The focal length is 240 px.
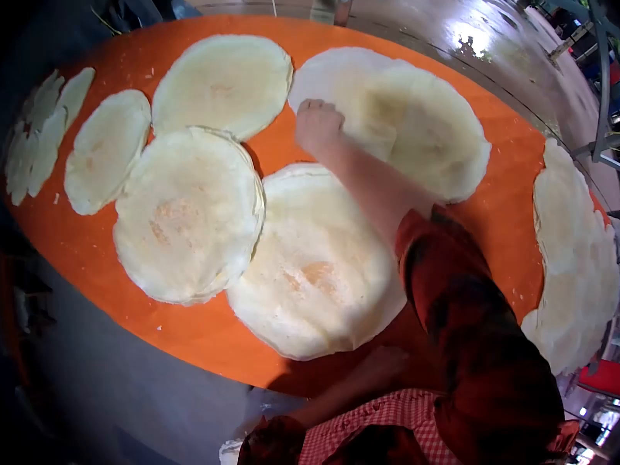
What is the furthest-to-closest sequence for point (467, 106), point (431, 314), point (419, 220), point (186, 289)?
1. point (467, 106)
2. point (186, 289)
3. point (419, 220)
4. point (431, 314)

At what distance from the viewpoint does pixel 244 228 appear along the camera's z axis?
0.435m

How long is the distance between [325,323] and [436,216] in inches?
12.53

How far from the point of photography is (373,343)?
0.449 metres

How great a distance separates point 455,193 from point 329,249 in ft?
1.079

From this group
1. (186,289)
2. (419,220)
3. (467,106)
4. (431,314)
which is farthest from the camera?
(467,106)

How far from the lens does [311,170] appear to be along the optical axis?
1.548 ft

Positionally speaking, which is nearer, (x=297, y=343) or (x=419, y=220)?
(x=419, y=220)

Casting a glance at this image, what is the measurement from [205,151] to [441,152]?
0.547 m

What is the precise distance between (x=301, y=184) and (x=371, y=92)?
0.296m

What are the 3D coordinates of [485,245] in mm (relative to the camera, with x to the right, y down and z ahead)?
(473, 36, 515)

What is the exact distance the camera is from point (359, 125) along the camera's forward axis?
47.2 cm

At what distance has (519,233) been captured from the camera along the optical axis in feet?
1.701

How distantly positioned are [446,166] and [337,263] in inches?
13.93

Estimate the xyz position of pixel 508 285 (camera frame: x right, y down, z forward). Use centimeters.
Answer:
(58.0, 15.6, 50.7)

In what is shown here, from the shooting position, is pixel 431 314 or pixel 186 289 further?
pixel 186 289

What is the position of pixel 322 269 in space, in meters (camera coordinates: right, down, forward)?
(0.025, 0.072, 0.457)

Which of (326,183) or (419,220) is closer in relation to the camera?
(419,220)

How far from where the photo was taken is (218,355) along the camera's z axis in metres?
0.434

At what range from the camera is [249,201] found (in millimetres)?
439

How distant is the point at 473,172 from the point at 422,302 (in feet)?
1.578

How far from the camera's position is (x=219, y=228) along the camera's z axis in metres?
0.440

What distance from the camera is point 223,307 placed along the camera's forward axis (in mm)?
431
